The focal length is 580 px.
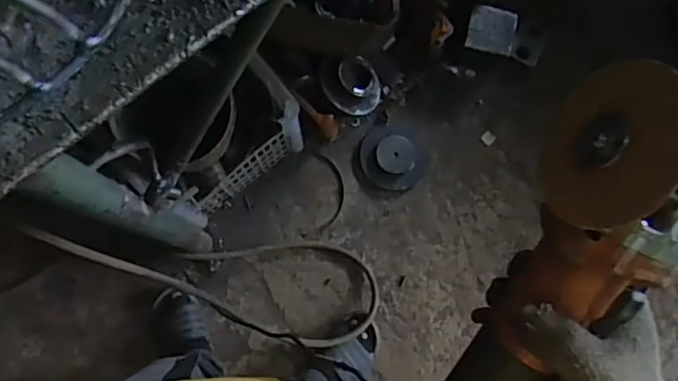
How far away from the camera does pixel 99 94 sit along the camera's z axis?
13.77 inches

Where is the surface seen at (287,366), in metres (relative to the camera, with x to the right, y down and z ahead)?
(-0.102, 0.351, 1.158)

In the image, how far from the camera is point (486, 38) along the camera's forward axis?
3.877 ft

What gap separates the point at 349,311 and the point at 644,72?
3.218 feet

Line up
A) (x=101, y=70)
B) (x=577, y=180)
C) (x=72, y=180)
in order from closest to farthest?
(x=577, y=180) < (x=101, y=70) < (x=72, y=180)

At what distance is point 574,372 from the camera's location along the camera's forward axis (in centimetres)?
31.7

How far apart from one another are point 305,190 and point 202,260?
0.847 feet

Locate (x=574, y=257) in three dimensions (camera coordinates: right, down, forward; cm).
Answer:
(13.2, 3.8, 32.6)

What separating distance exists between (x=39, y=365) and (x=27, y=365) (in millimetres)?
25

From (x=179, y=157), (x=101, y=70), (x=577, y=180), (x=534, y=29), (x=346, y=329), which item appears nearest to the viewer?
(x=577, y=180)

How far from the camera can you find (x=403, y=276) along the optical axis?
122.2cm

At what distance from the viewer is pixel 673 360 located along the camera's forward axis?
1208 mm

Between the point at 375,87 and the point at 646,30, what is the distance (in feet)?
2.151

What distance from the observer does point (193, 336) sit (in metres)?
1.158

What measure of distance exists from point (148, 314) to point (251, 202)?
307mm

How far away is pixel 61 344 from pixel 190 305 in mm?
285

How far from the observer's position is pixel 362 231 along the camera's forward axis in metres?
1.234

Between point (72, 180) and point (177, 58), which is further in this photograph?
point (72, 180)

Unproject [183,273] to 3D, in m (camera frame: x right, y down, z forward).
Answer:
(-0.317, 0.169, 1.190)

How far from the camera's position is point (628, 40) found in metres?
1.323

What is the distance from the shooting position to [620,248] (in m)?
0.306

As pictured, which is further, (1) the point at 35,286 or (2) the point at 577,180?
(1) the point at 35,286

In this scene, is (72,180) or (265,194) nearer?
(72,180)
